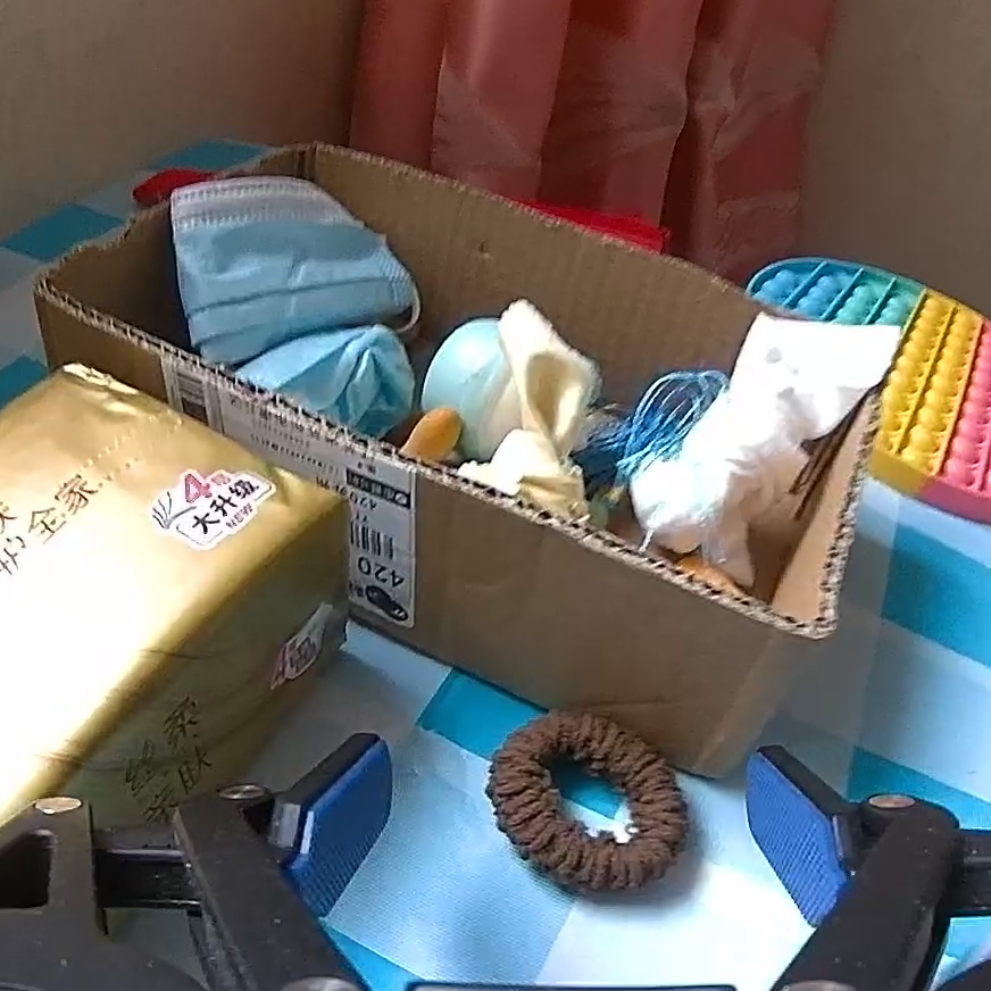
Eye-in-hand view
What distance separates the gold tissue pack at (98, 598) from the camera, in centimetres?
14.2cm
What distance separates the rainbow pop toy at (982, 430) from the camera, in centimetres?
35.5cm
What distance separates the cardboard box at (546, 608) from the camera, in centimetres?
19.0cm
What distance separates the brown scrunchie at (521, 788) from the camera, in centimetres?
18.6cm
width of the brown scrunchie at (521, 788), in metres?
0.048m
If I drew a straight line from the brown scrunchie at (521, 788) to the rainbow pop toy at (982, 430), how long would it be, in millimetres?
285mm
